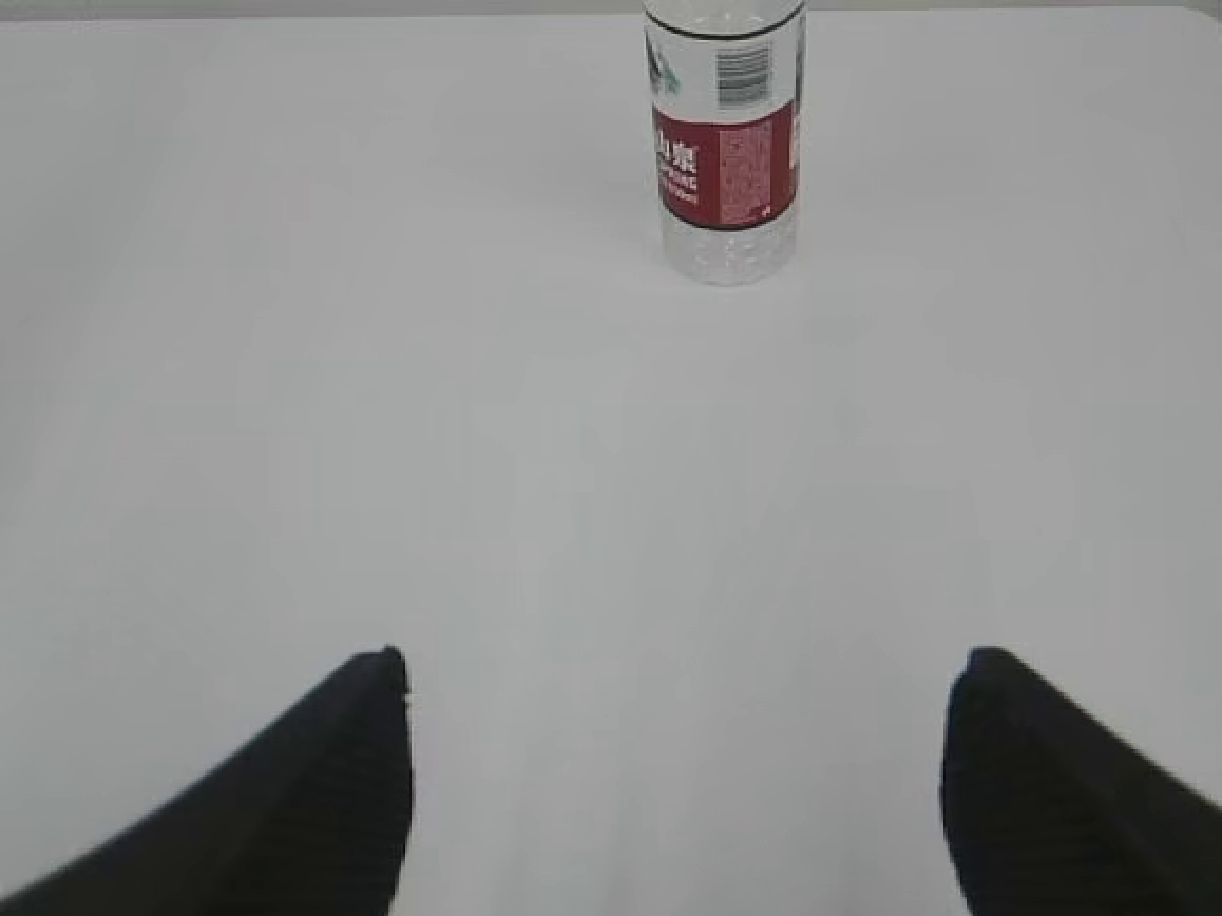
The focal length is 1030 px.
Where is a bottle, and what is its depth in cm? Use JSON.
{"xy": [724, 58], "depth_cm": 39.1}
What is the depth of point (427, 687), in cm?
36.1
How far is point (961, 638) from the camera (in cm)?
36.4
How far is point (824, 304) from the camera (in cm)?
47.4
